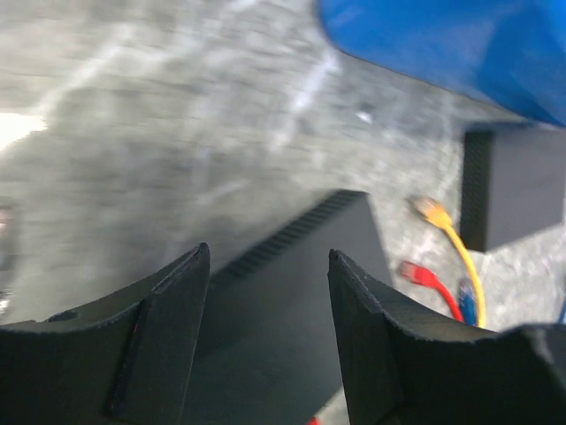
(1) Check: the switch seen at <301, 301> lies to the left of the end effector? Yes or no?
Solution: No.
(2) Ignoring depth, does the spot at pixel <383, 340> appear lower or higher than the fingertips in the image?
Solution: Lower.
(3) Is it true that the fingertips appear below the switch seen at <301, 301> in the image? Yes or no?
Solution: No.
